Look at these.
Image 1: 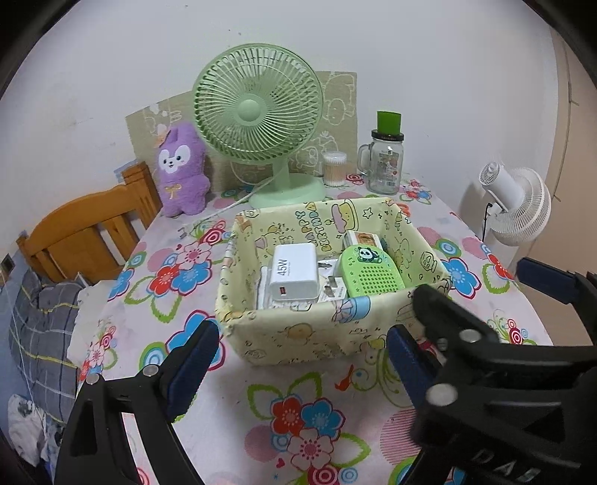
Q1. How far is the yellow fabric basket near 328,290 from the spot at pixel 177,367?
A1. Roughly 0.173 meters in a straight line.

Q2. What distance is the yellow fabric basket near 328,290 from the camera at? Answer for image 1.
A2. It's 0.227 meters away.

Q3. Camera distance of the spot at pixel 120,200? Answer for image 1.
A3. Looks like 0.487 meters.

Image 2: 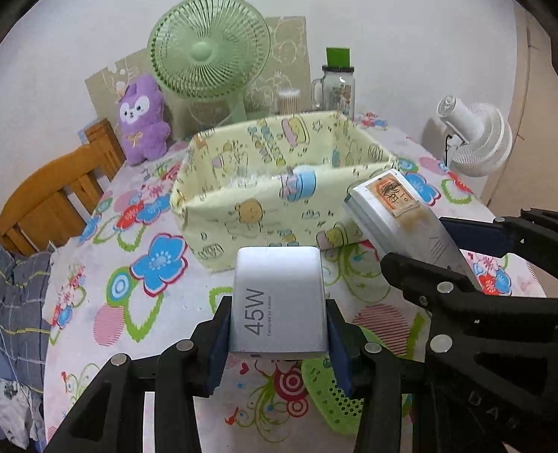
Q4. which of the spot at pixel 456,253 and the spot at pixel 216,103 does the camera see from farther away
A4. The more distant is the spot at pixel 216,103.

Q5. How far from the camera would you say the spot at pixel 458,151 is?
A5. It's roughly 0.560 meters from the lens.

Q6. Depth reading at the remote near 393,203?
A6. The depth is 0.116 meters.

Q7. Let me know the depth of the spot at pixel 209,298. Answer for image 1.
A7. Depth: 0.298 meters.

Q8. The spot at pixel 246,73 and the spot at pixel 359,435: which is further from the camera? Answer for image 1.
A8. The spot at pixel 246,73, I'd say.

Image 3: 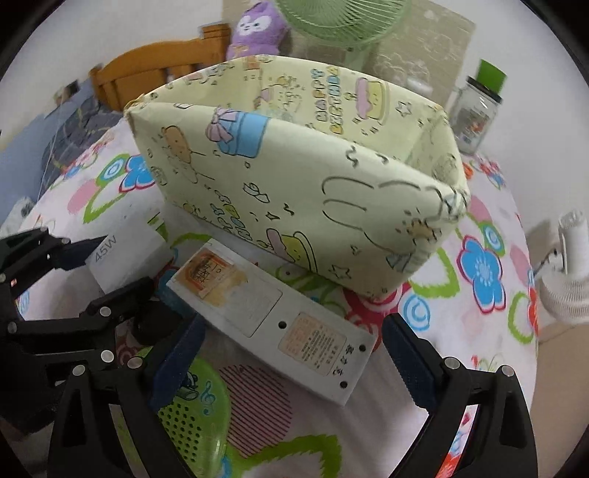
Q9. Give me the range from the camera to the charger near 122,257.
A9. I'd estimate 0.118 meters.

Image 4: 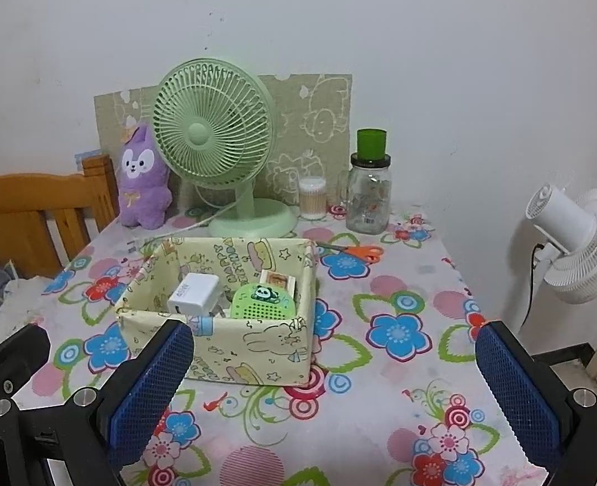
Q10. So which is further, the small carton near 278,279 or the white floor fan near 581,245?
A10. It would be the white floor fan.

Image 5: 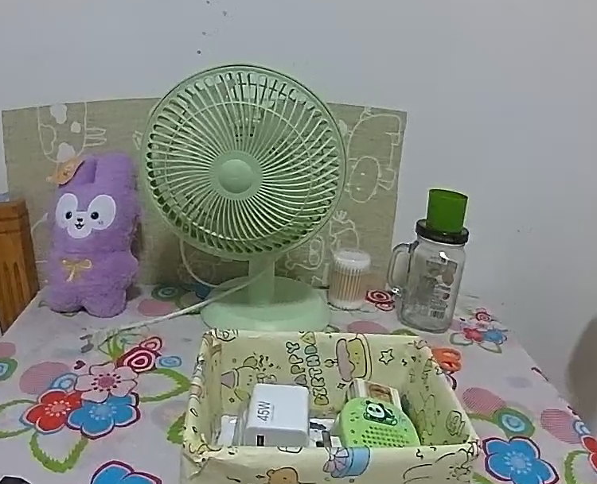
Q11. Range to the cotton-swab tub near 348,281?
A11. About 0.692 meters.

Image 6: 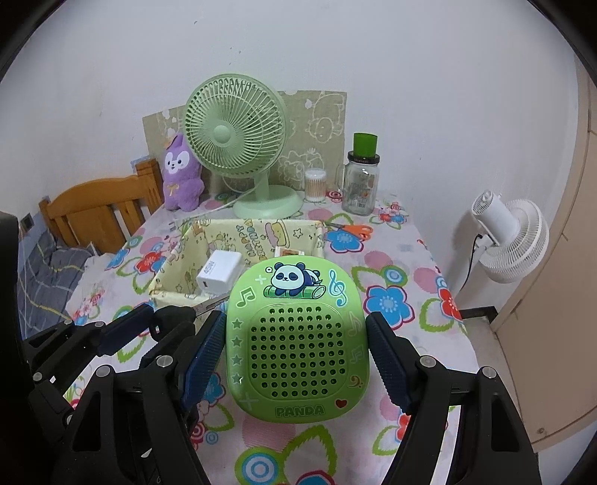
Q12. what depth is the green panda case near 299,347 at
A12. Close to 0.107 meters.

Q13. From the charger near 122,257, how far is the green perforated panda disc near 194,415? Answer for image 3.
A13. Around 0.108 meters.

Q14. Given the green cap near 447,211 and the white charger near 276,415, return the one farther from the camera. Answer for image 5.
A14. The green cap sits farther back.

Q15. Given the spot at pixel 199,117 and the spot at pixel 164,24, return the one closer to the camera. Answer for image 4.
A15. the spot at pixel 199,117

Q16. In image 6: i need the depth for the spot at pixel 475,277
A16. Its depth is about 0.854 meters.

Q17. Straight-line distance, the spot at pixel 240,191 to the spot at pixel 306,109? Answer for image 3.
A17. Straight line: 0.148 meters.

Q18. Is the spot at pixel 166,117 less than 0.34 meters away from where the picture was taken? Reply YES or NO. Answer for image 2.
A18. NO.

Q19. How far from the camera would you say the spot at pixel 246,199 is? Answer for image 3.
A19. 0.113 meters from the camera.

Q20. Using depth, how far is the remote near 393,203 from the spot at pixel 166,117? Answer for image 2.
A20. It's about 0.611 meters.

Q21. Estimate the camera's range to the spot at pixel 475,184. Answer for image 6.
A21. It's about 0.567 meters away.

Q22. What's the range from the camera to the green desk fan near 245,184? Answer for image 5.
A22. Looks like 0.488 meters.

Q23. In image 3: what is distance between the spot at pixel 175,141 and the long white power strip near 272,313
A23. About 0.105 meters apart.

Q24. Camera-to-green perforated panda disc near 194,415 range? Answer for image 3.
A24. Its depth is about 0.093 meters.

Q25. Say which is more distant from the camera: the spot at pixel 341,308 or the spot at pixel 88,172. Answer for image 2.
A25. The spot at pixel 88,172.

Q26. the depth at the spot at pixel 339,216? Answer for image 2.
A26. I'd estimate 0.199 meters.

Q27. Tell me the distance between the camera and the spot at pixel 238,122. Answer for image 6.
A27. The spot at pixel 238,122 sits about 0.333 meters away.

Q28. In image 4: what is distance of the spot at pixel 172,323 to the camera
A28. The camera is 0.106 meters from the spot at pixel 172,323.

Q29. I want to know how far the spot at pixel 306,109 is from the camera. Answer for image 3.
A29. 0.196 meters.

